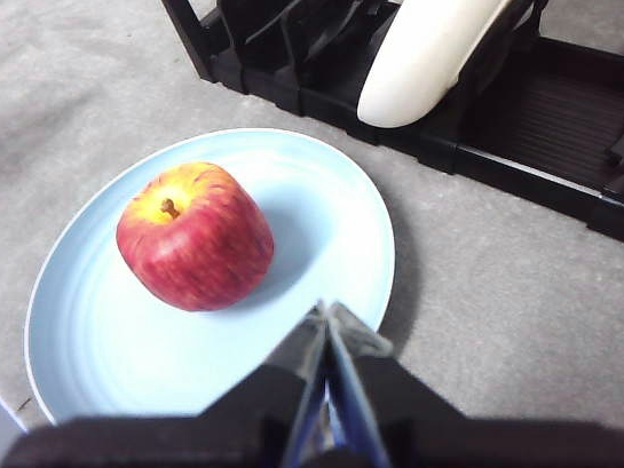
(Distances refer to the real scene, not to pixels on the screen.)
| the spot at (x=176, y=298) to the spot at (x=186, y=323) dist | 1.8 in. |
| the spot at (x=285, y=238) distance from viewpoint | 11.9 in. |
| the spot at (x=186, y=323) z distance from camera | 11.3 in. |
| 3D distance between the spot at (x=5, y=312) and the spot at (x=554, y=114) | 14.0 in. |
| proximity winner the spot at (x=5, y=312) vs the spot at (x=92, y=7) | The spot at (x=5, y=312). |
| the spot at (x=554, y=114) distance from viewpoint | 12.1 in. |
